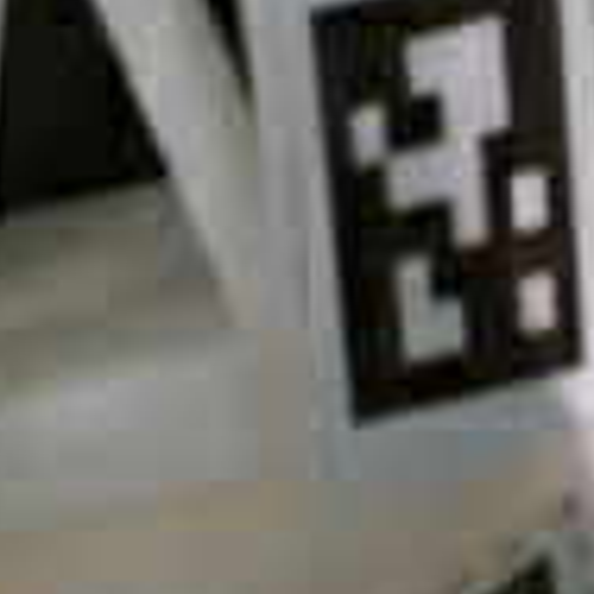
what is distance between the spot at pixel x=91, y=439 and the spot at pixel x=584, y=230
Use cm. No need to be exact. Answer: Roughly 5 centimeters.
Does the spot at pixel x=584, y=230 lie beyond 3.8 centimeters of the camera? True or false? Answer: True
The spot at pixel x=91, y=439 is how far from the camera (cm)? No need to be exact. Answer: The camera is 9 centimeters from the spot at pixel x=91, y=439.
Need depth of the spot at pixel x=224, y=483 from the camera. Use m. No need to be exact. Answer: Approximately 0.09 meters.
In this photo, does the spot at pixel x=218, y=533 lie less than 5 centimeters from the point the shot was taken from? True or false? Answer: False
